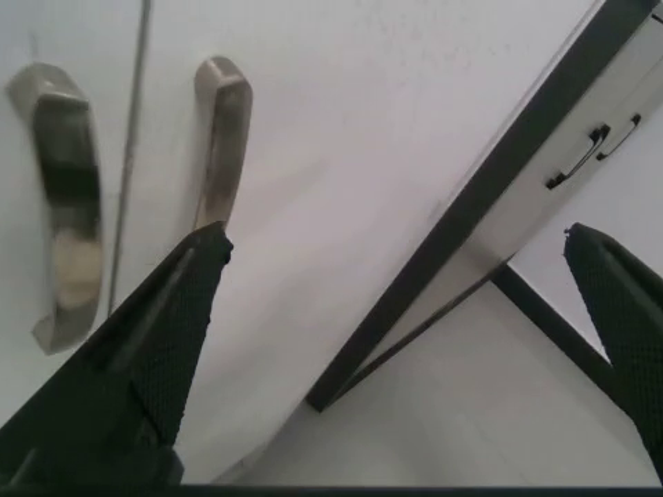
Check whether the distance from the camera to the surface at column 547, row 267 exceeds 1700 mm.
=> nope
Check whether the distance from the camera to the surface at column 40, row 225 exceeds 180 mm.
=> nope
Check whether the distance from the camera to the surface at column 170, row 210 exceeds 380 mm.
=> nope
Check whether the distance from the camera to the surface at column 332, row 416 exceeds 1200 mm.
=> nope
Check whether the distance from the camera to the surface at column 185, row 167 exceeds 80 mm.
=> yep
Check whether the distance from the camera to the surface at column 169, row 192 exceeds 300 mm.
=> nope
